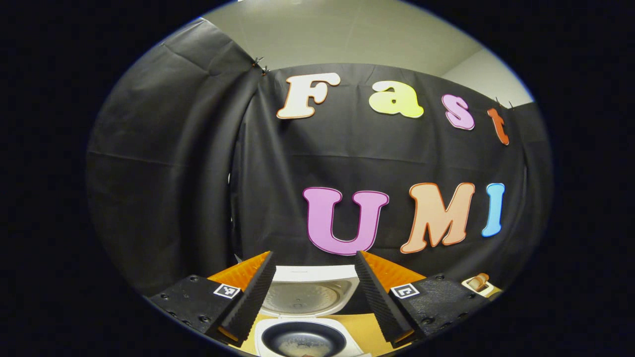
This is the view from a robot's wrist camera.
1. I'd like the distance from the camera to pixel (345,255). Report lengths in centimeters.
51.9 cm
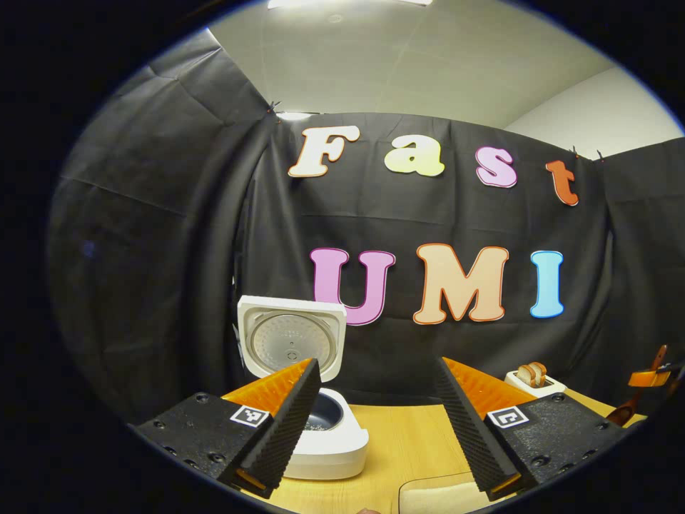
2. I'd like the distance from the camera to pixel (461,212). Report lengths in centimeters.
68.6 cm
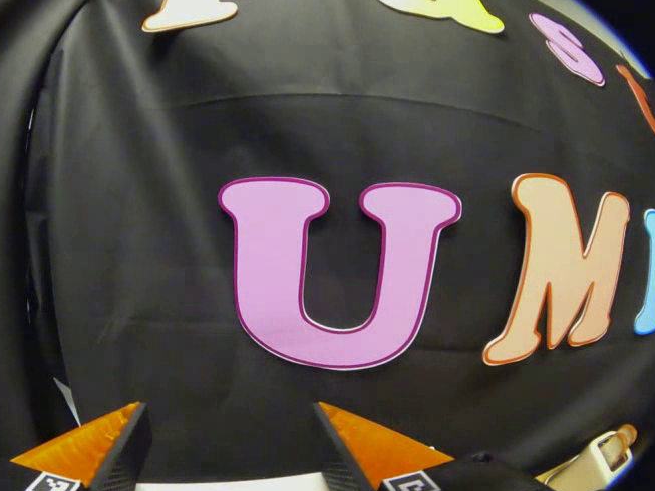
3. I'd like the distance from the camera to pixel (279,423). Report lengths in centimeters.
41.1 cm
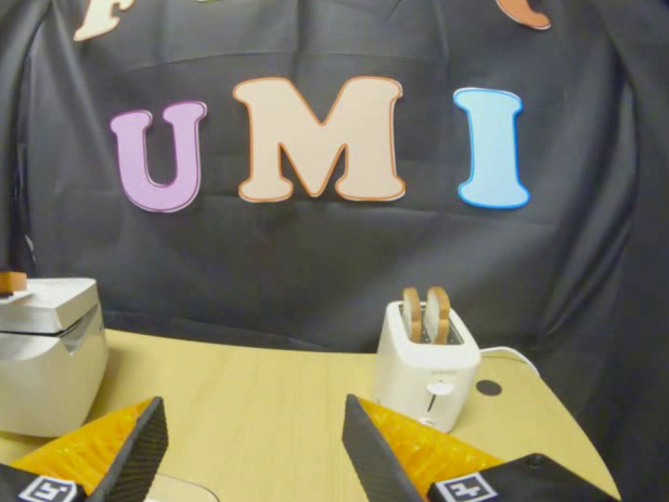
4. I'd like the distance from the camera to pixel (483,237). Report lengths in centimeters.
71.5 cm
